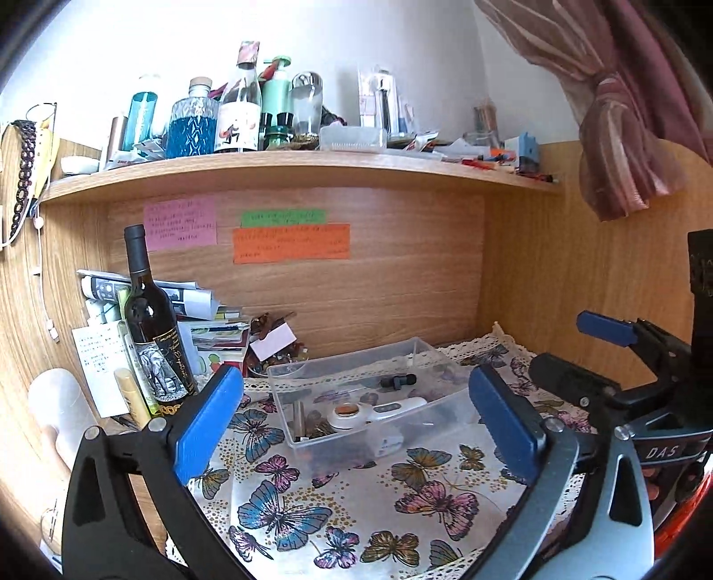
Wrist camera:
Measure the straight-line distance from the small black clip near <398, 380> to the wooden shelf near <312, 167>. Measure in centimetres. Just about 34.1 centimetres.
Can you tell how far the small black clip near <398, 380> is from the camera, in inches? Its depth is about 16.8 inches.
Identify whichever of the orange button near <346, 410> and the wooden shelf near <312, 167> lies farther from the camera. The orange button, it's more distant.
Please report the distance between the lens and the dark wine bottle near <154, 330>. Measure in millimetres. The depth is 251 millimetres.
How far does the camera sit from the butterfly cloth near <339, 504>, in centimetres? Roughly 22.3 centimetres.
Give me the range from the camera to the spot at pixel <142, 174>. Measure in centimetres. Roughly 18.7 centimetres from the viewpoint.
